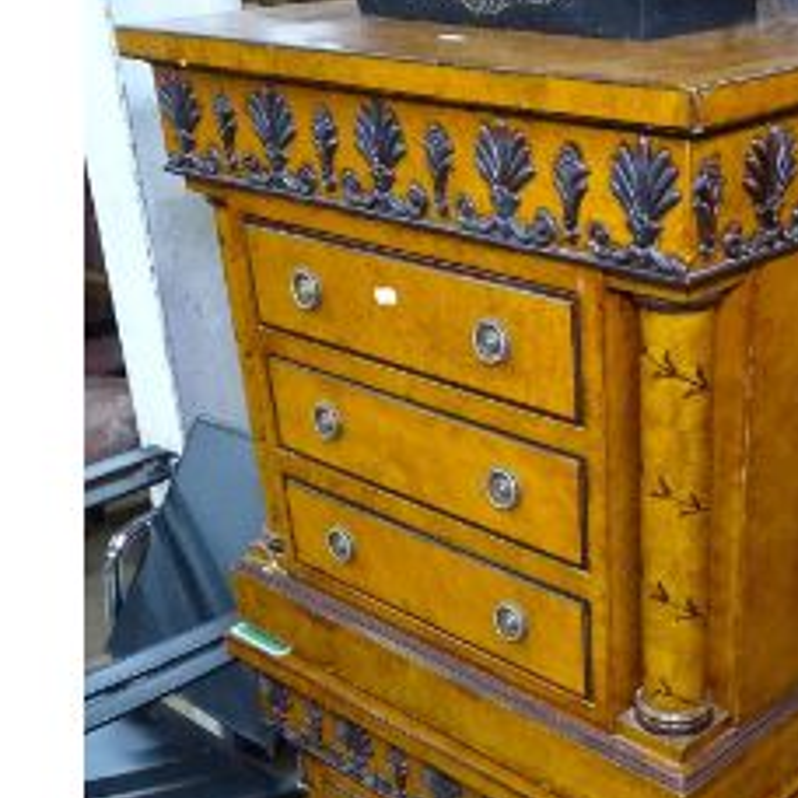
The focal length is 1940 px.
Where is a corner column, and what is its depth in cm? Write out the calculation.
Location: (673, 516)
Edge pixels: (673, 306), (673, 733)
Size in the image = 733 - 306 = 427 px
Actual size ≈ 37.0 cm
Depth = focal length · actual size / size in the image = 1940 · 37.0 / 427 = 168.1 cm
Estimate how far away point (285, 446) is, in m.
2.01
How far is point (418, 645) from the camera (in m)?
1.98
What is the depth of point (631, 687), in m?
1.81
